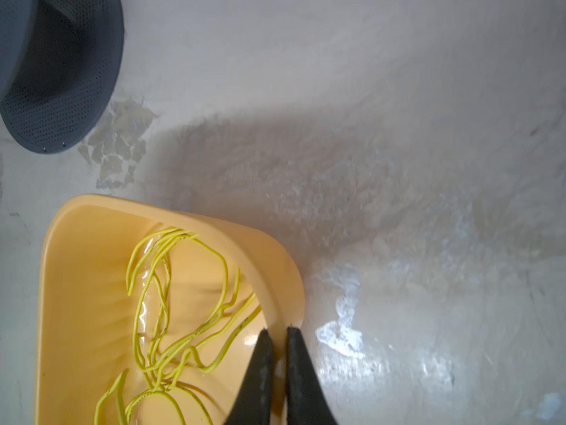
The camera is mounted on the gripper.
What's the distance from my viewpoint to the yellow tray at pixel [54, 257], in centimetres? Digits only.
14.2
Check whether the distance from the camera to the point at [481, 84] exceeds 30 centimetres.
no
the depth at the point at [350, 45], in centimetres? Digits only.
16.4
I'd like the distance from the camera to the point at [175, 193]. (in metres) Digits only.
0.205
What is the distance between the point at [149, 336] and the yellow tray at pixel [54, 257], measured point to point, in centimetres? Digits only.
9.2
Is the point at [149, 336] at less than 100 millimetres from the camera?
no
